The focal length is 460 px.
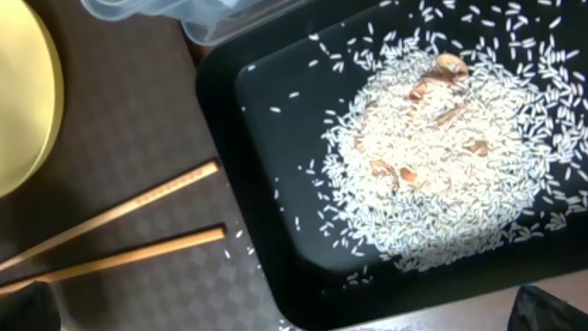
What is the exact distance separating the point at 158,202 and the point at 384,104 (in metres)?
0.180

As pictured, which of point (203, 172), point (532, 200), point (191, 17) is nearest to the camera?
point (532, 200)

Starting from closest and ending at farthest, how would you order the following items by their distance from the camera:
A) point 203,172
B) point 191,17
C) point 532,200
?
point 532,200
point 191,17
point 203,172

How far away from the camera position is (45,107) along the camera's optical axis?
359 mm

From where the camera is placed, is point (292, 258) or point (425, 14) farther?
point (292, 258)

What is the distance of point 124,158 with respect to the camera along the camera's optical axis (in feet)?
1.139

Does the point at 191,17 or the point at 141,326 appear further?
the point at 141,326

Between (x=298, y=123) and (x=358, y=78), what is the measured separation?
49 millimetres

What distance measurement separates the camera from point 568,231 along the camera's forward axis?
26.9 centimetres

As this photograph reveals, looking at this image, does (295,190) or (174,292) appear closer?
(295,190)

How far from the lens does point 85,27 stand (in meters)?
0.343

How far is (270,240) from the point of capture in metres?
0.309

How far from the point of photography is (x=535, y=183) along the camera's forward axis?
27.1 cm

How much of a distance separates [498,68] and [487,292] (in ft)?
0.420

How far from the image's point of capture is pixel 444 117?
0.279 metres

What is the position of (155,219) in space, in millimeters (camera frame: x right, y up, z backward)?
(-105, -41, -345)

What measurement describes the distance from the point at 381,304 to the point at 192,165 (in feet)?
0.527

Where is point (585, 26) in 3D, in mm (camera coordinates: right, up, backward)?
(161, 77, -255)

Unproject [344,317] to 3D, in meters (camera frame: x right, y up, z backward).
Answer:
(0.031, -0.095, -0.289)

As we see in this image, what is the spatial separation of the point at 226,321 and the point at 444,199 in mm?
180

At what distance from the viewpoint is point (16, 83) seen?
1.198ft

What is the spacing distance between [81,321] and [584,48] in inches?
16.15

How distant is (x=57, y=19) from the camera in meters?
0.350
